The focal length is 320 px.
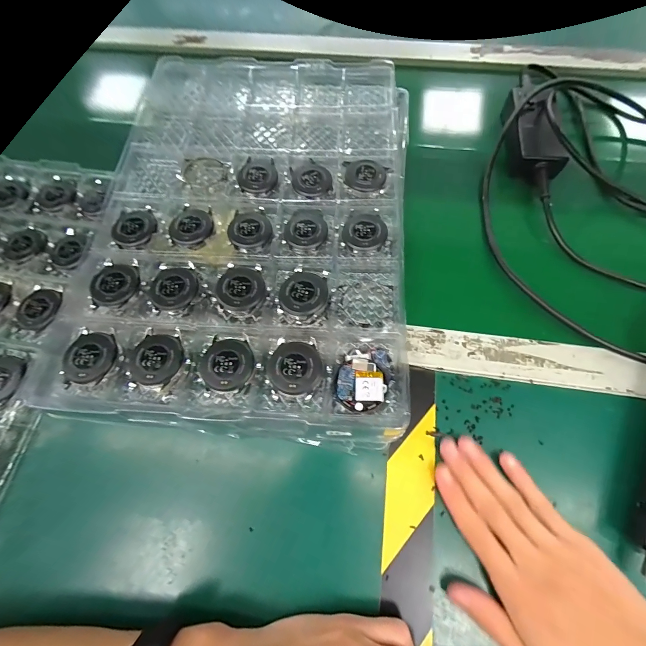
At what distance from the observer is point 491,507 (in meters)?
0.245

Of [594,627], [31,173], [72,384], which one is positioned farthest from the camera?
[31,173]

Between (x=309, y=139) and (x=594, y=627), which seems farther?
(x=309, y=139)

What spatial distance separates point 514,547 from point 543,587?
2.5cm

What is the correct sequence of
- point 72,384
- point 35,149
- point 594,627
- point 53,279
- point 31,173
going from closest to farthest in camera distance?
point 594,627
point 72,384
point 53,279
point 31,173
point 35,149

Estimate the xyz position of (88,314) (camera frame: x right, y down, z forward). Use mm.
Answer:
(-219, -8, 299)

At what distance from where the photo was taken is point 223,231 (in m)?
0.323

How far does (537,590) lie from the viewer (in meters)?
0.217

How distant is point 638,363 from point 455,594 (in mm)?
254

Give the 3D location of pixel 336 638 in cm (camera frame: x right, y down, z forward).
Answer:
(0.9, 20.5, 20.8)

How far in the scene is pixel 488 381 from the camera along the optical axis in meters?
0.292

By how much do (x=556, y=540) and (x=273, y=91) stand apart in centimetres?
53.6

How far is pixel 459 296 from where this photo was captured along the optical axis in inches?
12.66

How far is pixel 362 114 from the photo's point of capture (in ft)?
1.266

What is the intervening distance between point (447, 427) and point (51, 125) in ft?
2.666

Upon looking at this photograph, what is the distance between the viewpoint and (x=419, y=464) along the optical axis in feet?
0.887

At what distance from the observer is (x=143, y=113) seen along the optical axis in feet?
1.261

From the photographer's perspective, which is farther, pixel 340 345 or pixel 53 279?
pixel 53 279

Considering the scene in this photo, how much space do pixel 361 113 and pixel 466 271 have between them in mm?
230

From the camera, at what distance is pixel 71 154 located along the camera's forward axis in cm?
60.2

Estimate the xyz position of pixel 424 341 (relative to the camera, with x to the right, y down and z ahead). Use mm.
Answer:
(97, 18, 307)

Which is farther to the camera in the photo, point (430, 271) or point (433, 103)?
point (433, 103)

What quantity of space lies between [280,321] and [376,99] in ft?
1.030
